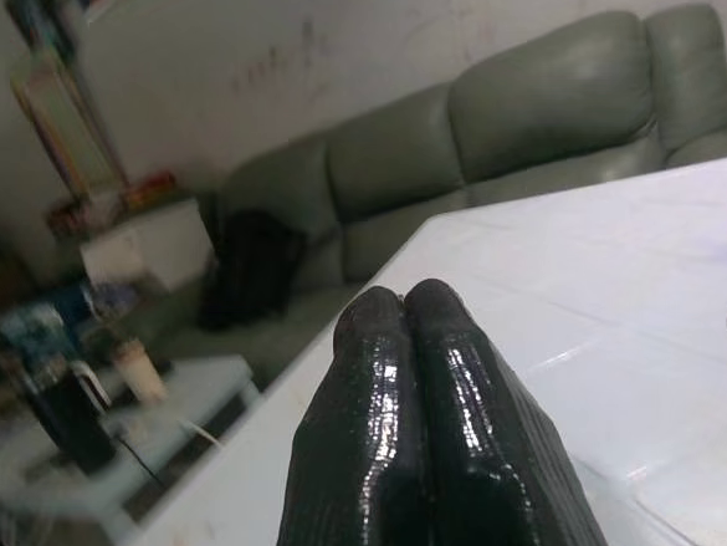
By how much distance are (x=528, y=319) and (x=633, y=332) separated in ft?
0.281

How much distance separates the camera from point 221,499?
0.346 metres

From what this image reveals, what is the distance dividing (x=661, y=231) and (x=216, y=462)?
0.450 meters

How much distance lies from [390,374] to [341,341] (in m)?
0.013

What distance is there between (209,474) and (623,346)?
312 mm

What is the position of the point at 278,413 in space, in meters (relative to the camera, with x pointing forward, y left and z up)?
(0.427, 0.072, -0.119)

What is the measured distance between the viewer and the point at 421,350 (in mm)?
76

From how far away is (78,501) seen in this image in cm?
94.3

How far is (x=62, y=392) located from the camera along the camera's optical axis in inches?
37.65

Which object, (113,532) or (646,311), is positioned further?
(113,532)

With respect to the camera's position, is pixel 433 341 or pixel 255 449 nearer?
pixel 433 341

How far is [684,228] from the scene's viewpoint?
0.472 meters

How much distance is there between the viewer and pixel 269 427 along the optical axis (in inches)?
16.29

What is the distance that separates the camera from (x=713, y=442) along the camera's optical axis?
0.247m

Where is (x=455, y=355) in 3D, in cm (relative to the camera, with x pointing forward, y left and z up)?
(7.1, -1.3, -1.1)

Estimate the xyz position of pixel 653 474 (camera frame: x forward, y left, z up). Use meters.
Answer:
(0.243, -0.140, -0.098)

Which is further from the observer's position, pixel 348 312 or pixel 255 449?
pixel 255 449

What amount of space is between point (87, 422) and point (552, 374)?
0.963 m

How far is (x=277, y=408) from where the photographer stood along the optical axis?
43.7cm

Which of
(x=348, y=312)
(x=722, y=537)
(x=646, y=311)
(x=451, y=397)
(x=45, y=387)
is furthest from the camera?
(x=45, y=387)

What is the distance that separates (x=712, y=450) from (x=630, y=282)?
0.640 feet

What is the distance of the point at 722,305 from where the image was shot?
13.50 inches

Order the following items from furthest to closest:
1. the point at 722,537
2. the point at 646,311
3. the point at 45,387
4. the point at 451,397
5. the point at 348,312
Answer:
the point at 45,387, the point at 646,311, the point at 722,537, the point at 348,312, the point at 451,397
